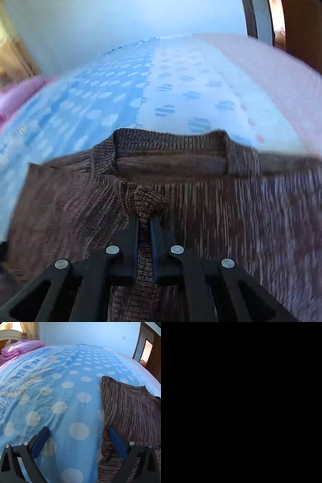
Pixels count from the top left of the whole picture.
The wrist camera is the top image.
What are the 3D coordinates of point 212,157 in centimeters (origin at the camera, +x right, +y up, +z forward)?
(5.0, 0.4, 15.5)

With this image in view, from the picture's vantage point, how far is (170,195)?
0.142 meters

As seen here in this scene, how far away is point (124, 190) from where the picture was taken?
130mm

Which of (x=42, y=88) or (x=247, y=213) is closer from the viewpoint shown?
(x=247, y=213)

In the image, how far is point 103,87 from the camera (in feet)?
1.186

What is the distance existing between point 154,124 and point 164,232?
15.0 centimetres

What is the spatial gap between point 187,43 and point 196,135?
0.612m

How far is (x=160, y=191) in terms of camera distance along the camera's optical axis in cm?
14.6

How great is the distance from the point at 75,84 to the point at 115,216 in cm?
54.1

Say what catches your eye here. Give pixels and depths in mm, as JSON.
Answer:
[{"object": "sleeve cuff", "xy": [140, 202], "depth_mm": 121}]

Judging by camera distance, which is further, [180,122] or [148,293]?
[180,122]

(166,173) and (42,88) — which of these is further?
(42,88)

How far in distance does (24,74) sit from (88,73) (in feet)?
4.159

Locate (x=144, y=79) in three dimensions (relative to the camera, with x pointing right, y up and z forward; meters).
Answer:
(-0.031, 0.176, 0.323)

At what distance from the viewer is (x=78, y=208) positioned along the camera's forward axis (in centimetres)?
14.5

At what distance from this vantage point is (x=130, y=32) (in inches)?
57.05

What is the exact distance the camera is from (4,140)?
0.382m

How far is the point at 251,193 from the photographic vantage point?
125 millimetres
